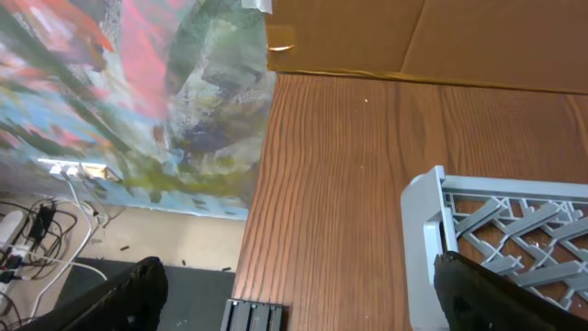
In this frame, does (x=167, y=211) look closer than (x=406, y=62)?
No

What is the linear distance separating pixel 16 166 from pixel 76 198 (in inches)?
9.62

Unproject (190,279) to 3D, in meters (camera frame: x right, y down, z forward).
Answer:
(-0.395, 0.422, 1.103)

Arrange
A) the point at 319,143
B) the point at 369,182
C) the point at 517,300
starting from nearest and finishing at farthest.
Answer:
1. the point at 517,300
2. the point at 369,182
3. the point at 319,143

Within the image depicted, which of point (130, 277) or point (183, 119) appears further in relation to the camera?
point (183, 119)

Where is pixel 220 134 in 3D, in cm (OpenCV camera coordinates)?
(-17.8, -7.4, 70.2)

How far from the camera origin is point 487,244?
1.051 ft

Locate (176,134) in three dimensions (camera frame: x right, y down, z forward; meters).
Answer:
(-0.293, -0.077, 0.726)

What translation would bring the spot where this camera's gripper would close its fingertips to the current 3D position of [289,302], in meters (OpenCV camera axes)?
(-0.007, 0.114, 0.227)

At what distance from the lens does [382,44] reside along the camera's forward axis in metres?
0.435

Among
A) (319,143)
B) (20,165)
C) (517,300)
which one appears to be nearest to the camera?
(517,300)

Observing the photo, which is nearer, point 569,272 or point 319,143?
point 569,272

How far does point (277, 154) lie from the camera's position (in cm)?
41.5

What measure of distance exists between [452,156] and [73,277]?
135.5cm

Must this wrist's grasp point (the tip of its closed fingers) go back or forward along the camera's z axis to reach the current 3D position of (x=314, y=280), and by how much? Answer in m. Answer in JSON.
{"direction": "forward", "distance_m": 0.238}

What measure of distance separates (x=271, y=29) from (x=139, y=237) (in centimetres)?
109.4

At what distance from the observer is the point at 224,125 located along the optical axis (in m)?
0.666

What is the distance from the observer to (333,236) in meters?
0.357

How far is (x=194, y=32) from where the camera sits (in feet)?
1.516

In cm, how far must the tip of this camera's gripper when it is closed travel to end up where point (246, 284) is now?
26.1

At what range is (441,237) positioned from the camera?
0.939ft

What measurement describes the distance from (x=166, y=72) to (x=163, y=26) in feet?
0.336

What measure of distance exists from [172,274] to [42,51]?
843 millimetres

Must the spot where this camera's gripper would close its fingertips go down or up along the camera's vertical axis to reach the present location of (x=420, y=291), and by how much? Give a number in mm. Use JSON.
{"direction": "down", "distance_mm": 90}

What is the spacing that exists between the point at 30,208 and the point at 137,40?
4.033 ft

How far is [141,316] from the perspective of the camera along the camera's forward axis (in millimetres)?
84

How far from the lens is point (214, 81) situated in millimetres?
552
